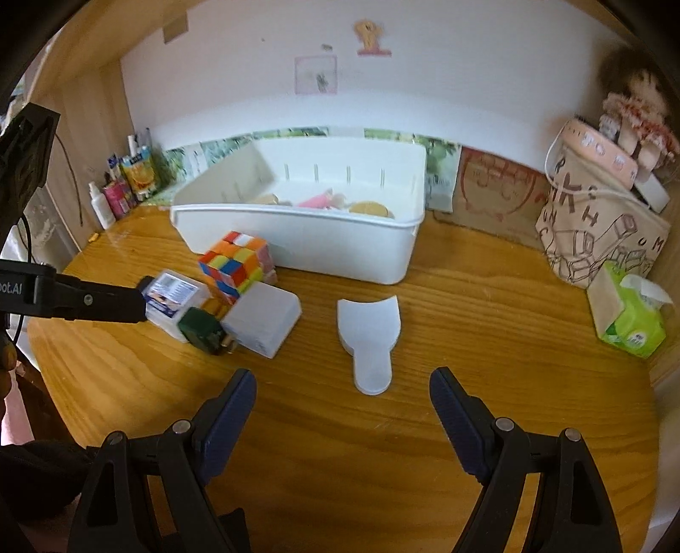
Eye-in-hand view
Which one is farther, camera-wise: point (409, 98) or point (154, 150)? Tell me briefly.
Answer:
Point (154, 150), by depth.
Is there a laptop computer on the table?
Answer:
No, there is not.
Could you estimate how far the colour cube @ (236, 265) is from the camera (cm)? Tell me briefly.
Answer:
The colour cube @ (236, 265) sits about 22.5 cm away.
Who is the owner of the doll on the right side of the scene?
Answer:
Cannot be determined from the photo.
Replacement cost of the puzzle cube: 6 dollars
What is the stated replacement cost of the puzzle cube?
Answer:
The stated replacement cost of the puzzle cube is 6 dollars.
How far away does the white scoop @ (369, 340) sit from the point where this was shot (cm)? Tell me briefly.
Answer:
The depth is 21.1 cm.
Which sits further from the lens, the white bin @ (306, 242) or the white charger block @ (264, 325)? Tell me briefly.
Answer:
I think the white bin.
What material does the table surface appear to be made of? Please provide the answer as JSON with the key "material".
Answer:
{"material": "wood"}
